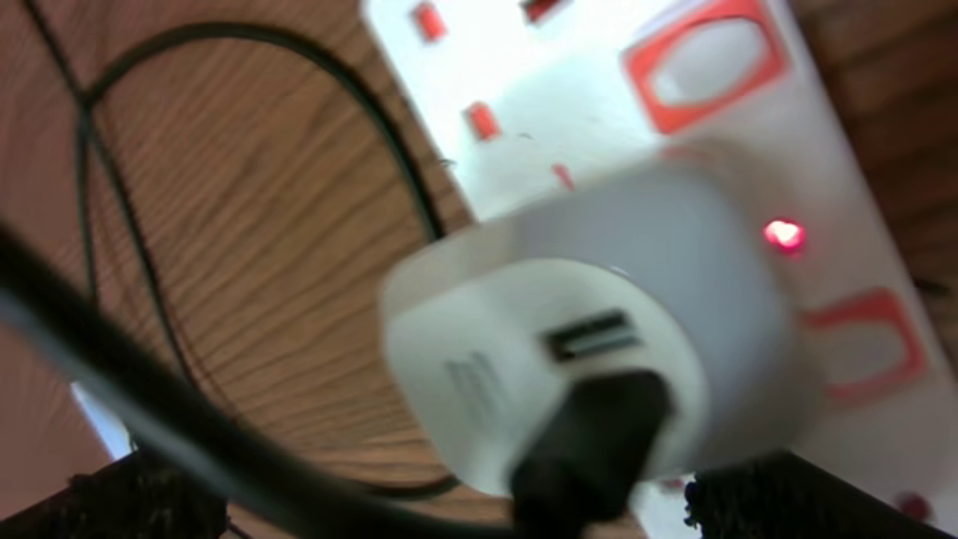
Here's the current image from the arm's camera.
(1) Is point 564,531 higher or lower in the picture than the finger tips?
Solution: lower
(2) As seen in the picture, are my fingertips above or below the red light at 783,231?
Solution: below
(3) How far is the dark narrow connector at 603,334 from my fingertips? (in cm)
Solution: 4.5
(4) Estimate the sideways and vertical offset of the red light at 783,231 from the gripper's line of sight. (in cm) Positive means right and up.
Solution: 5.1, 4.3
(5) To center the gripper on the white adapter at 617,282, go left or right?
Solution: right
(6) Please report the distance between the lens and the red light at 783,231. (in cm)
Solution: 8.0
